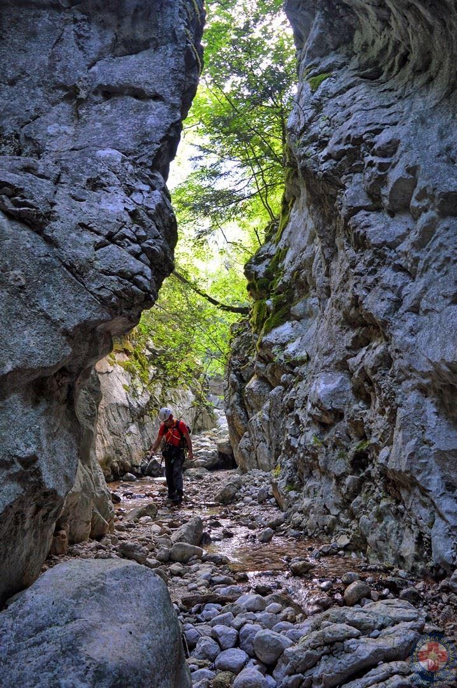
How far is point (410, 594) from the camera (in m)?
4.379
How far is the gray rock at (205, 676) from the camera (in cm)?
360.2
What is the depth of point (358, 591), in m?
4.586
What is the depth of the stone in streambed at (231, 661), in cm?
375.0
